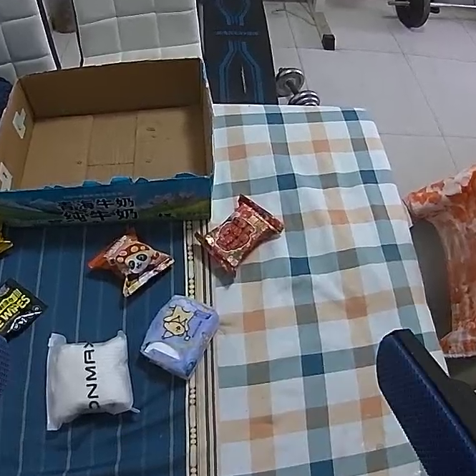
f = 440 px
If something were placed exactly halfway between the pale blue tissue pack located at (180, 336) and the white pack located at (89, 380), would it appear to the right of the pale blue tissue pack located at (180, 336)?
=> No
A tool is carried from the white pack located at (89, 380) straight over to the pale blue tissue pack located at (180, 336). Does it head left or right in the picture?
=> Right
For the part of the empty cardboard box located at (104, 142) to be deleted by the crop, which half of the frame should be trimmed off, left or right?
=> Left
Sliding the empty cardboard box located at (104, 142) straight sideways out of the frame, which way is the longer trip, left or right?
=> Right
